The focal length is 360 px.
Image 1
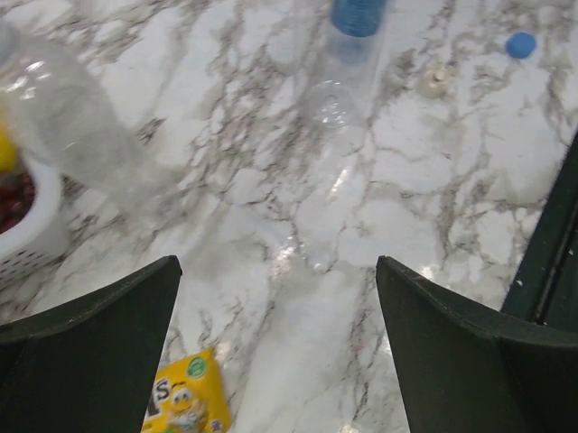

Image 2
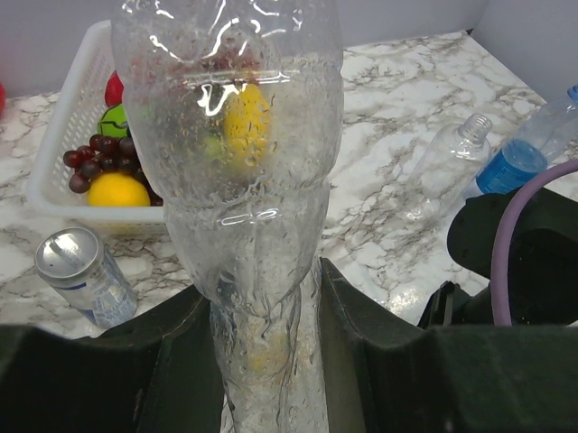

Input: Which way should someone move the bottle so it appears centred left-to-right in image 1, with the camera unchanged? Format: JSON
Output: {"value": "right"}
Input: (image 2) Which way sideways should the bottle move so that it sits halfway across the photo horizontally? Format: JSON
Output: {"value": "left"}
